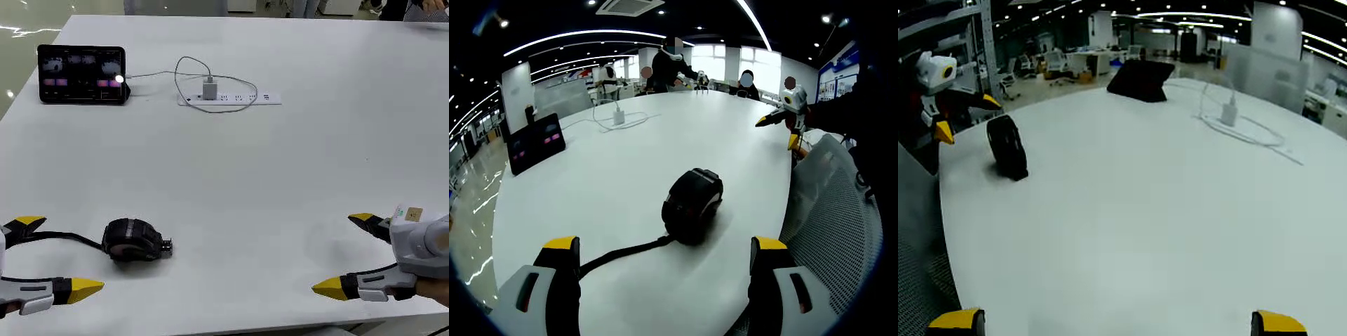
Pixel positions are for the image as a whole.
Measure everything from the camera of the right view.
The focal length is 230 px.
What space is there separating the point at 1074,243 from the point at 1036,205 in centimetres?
8.3

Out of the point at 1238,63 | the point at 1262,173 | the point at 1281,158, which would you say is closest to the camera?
the point at 1262,173

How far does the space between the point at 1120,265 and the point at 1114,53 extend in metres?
4.89

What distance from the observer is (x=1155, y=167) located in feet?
1.14

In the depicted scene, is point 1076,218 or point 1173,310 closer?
point 1173,310

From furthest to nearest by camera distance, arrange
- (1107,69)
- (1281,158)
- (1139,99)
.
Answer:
(1107,69) > (1139,99) > (1281,158)

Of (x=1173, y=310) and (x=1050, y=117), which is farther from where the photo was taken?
(x=1050, y=117)

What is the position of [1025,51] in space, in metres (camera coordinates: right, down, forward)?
(-2.307, -2.912, 4.782)

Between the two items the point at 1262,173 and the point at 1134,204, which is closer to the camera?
the point at 1134,204

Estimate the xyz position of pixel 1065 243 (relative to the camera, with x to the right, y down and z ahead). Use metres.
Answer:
(-0.058, 0.076, 0.220)

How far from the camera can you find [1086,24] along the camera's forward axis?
17.005 ft

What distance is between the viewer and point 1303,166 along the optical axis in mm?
380

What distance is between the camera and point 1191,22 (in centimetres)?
491.8

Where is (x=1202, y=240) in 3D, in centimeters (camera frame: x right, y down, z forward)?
(8.4, 7.5, 22.4)

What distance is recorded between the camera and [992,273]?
0.600 feet

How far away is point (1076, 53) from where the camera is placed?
4093 mm

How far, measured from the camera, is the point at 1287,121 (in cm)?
64.5

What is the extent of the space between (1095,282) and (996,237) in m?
0.13

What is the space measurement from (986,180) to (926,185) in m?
0.14

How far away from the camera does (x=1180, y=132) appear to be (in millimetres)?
464

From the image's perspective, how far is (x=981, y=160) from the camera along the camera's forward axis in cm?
37.6

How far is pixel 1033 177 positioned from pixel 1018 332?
0.23 meters

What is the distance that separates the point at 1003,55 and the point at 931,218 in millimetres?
5723
